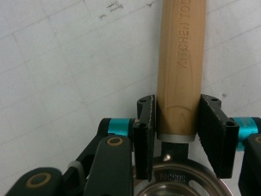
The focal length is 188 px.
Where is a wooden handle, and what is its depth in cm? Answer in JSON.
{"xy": [180, 65], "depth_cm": 8.4}
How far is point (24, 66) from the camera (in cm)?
11.2
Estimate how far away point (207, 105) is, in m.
0.080
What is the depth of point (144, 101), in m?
0.086
